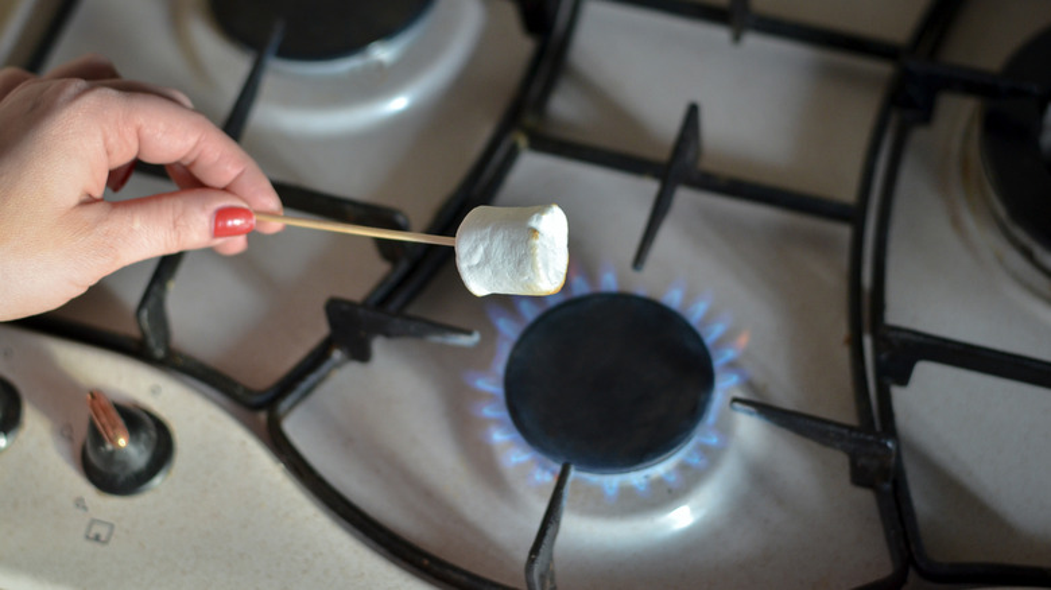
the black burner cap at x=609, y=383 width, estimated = 7 cm.
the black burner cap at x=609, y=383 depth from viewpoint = 48 cm.
